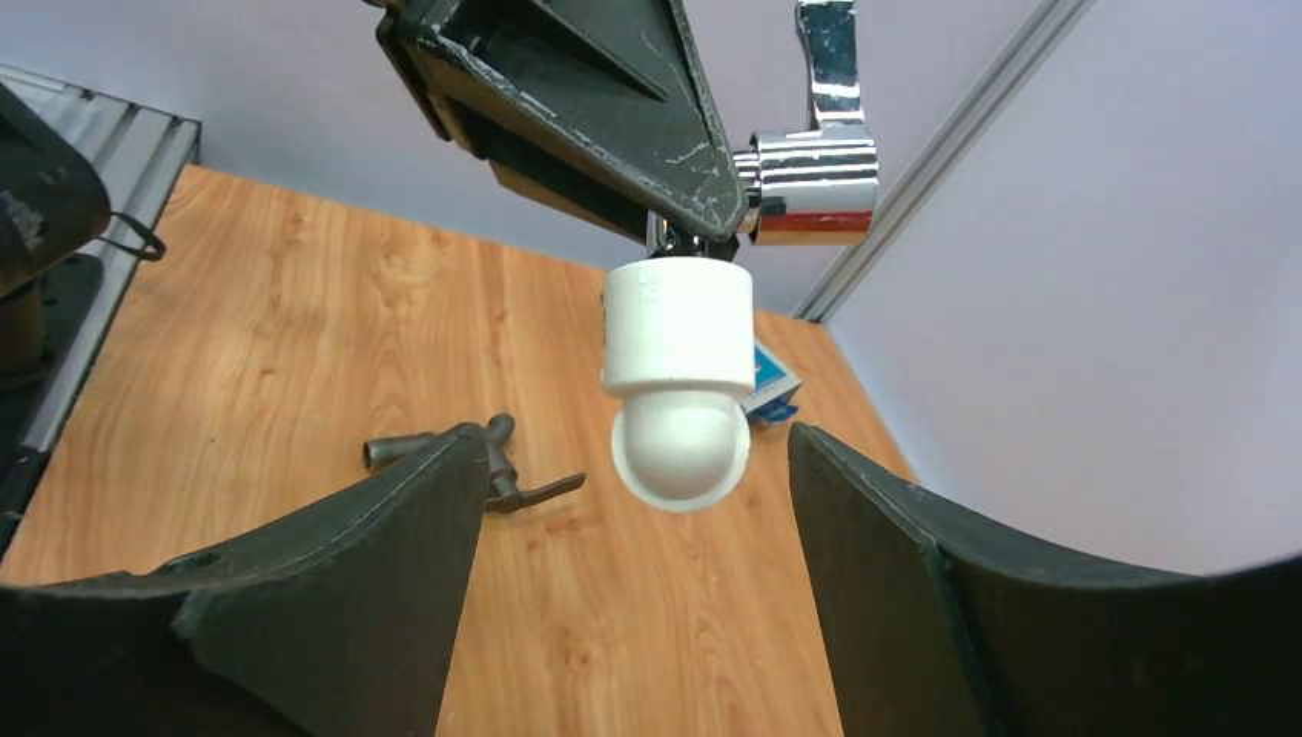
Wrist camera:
[request] Measure the white elbow fitting for me, longest side.
[reply] about 0.058m
[request] Estimate the white elbow fitting's real width, not how big it looks in the image.
[reply] about 0.034m
[request] Can you tell how far the white elbow fitting is from the camera?
[reply] about 0.145m
